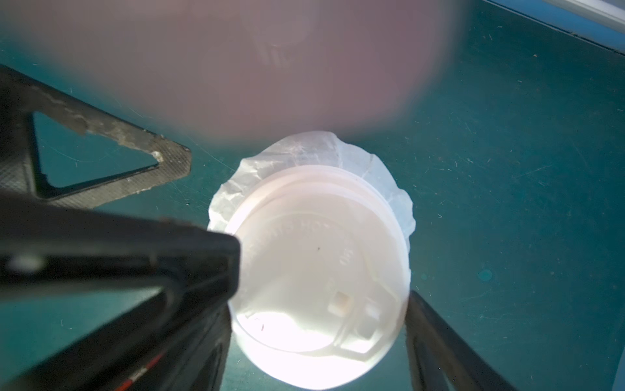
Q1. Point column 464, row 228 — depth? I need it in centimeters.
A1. 29.8

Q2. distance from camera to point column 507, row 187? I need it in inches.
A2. 11.8

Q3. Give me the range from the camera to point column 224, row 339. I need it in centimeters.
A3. 8.9

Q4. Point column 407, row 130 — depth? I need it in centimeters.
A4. 28.9

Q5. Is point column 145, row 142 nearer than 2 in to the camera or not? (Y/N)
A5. N

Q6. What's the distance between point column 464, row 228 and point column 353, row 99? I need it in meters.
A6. 0.222

